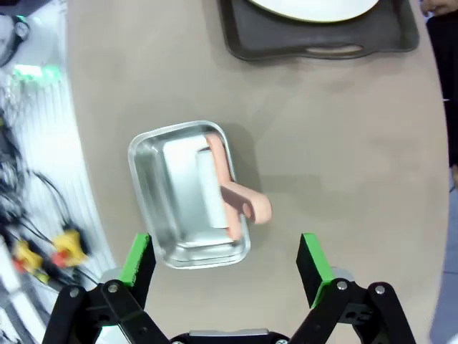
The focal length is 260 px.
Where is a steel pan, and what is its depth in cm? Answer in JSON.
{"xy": [187, 194], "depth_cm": 37.6}
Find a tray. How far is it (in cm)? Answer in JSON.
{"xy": [315, 43], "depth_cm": 31.0}
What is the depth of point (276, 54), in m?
0.308
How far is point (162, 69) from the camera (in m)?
0.345
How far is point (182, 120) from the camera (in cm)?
35.7
